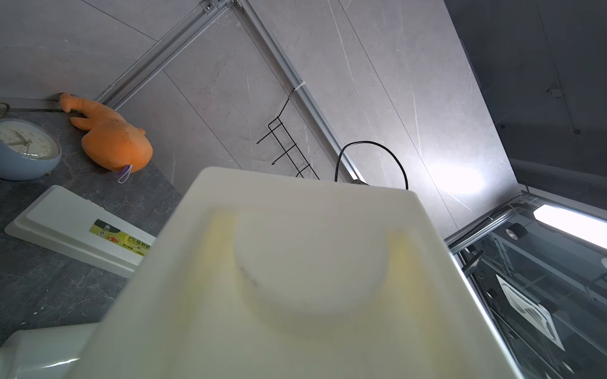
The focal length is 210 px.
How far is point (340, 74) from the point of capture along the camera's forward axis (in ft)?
2.038

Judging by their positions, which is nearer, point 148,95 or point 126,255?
point 126,255

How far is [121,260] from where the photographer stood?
0.369 meters

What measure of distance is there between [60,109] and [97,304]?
0.411 m

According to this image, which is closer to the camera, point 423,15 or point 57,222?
point 57,222

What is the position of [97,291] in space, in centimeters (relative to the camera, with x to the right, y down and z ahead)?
(-32.7, 16.5, 33.8)

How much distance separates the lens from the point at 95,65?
0.494 meters

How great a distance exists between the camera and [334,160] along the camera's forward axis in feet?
2.275

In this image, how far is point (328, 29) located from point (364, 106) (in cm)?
22.3

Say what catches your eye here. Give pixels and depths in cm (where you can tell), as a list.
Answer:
- clock (26,147)
- orange toy (111,144): 44.5 cm
- plain white box (295,279)
- labelled box (71,226): 33.9 cm

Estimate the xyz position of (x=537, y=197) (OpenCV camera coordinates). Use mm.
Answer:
(717, 47, 646)

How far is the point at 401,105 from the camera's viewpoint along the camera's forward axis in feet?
2.120

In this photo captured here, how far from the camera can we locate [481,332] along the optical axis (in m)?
0.066

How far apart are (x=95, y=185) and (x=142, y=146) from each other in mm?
115

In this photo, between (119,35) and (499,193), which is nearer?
(119,35)

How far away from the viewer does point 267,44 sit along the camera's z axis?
57.9 cm

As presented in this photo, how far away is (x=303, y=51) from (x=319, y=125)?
0.645ft

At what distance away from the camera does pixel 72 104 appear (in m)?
0.469
